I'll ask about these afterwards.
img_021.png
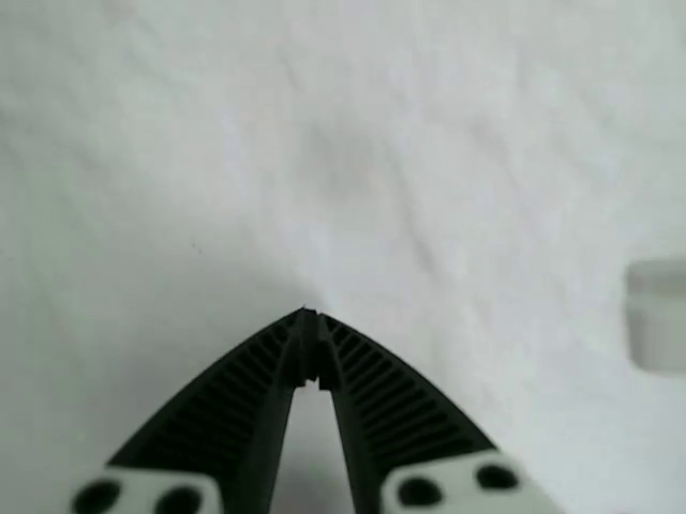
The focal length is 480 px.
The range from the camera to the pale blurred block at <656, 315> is 12.4 cm.
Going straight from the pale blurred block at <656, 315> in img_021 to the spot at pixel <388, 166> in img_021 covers 7.8 cm.
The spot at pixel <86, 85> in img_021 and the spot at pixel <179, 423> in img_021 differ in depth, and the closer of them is the spot at pixel <179, 423> in img_021.
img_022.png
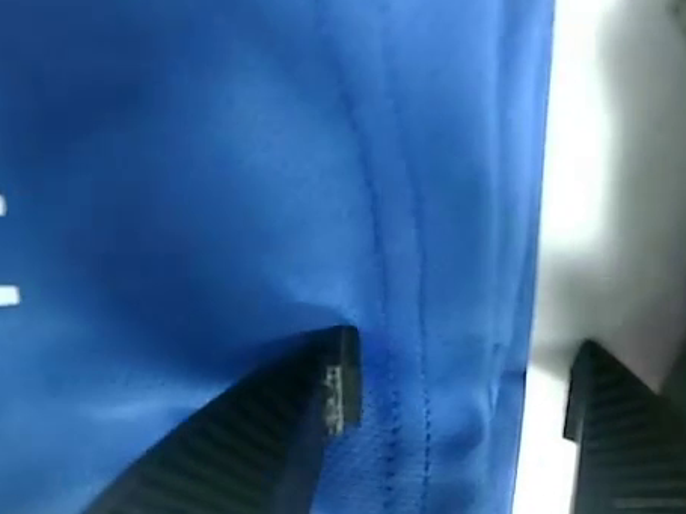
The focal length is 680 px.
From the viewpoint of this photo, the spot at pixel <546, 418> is 12.3 cm away.
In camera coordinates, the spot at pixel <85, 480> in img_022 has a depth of 13.6 cm.
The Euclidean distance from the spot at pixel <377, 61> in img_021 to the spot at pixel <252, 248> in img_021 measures 5.7 cm.
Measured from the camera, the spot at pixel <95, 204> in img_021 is 13.2 cm away.
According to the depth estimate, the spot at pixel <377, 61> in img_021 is 11.6 cm from the camera.
